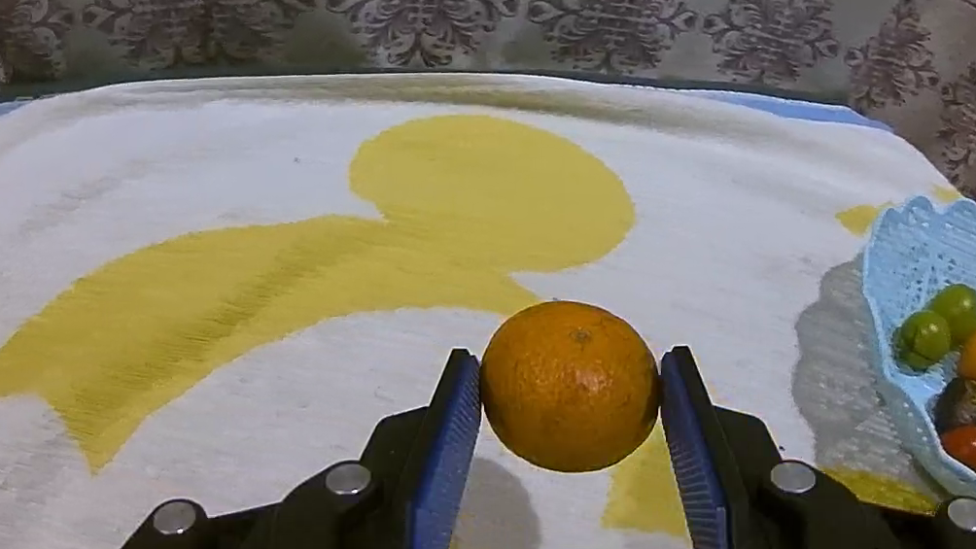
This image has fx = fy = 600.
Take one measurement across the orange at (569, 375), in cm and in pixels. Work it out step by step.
Actual span ~ 3.6 cm
Endpoints: (569, 302), (569, 471)
Span in the image = 471 - 302 = 169 px
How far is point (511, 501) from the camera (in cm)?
19.0
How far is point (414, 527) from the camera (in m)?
0.072
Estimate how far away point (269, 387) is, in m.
0.198
